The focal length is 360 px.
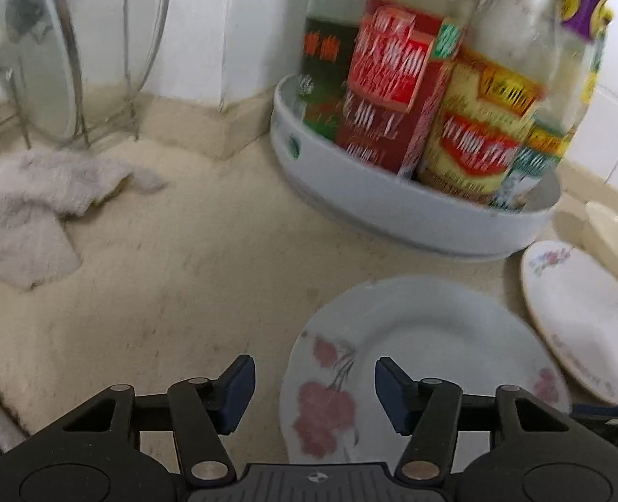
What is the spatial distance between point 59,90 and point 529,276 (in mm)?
400

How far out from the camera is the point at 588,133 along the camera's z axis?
37.0 centimetres

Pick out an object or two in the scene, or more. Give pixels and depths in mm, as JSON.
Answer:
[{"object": "grey cloth", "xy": [31, 208], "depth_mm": 193}]

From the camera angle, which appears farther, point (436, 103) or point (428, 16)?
point (436, 103)

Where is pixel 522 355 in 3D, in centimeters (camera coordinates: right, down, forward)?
(13.7, 6.4, 19.2)

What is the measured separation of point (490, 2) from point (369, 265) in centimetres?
19.6

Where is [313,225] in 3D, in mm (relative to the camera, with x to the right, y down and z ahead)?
(3, -19, 270)

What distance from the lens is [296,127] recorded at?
258mm

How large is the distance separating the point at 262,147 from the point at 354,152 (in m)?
0.140

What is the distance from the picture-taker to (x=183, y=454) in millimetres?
61

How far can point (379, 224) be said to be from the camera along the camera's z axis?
0.250 m

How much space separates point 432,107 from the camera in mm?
204

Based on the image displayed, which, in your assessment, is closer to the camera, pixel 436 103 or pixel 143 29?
pixel 436 103

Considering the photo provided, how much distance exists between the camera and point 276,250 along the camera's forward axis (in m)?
0.245

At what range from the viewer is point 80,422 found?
0.067 metres

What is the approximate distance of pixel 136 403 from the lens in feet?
0.273

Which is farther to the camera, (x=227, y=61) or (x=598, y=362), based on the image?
(x=227, y=61)

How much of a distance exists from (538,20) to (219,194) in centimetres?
26.3
